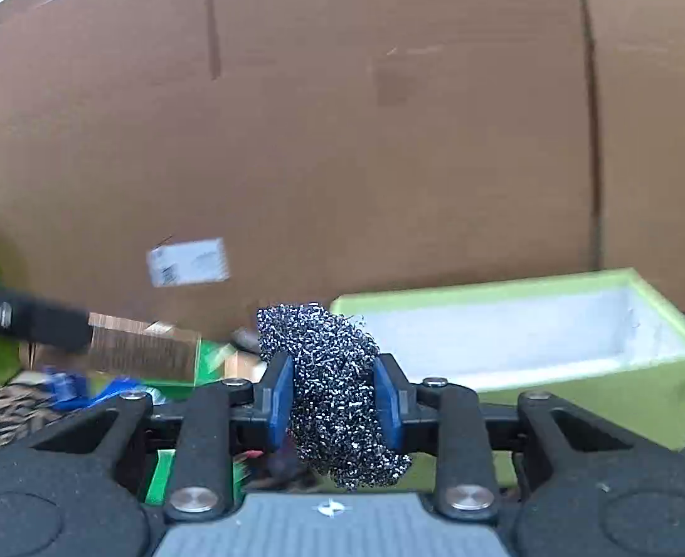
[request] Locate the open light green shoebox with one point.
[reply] (525,347)
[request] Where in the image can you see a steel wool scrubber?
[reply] (331,391)
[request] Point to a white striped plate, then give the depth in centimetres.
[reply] No white striped plate in view, so I can't say.
